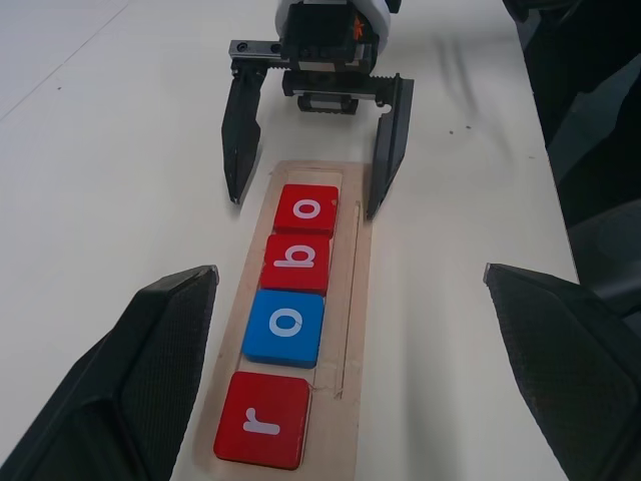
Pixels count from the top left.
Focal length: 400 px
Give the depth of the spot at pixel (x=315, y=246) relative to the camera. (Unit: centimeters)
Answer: 20.0 cm or so.
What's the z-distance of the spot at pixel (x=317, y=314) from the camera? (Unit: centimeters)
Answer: 17.7 cm.
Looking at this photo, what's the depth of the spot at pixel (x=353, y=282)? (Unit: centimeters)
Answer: That's 19.8 cm.
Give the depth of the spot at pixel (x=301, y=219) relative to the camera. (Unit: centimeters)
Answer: Roughly 21.0 cm from the viewpoint.
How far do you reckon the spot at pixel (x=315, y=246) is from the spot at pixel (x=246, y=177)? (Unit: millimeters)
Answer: Around 70 mm.
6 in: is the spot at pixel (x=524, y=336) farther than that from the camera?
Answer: no
